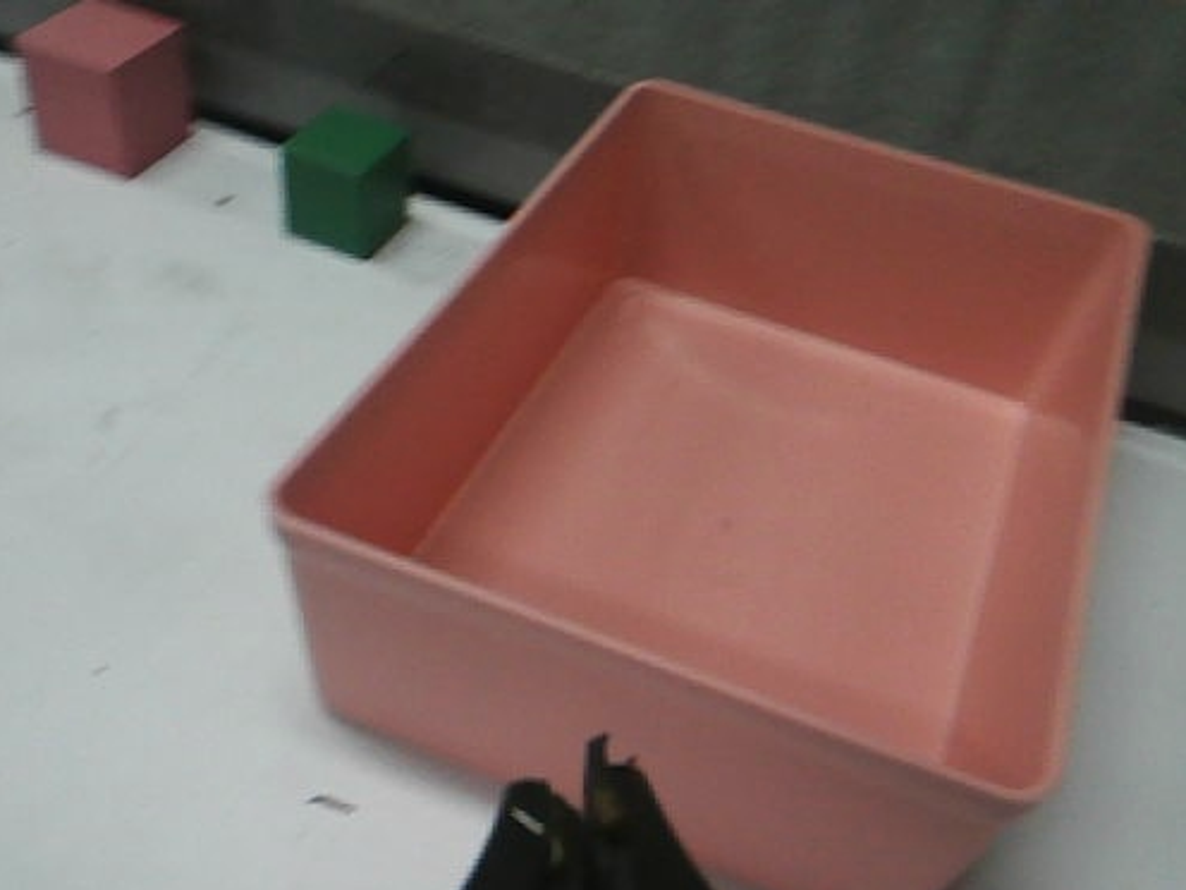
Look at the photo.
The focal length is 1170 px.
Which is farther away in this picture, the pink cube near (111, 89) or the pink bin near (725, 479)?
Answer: pink cube
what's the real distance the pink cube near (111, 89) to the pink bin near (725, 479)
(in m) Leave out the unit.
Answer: 0.371
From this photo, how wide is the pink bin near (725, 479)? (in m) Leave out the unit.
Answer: 0.236
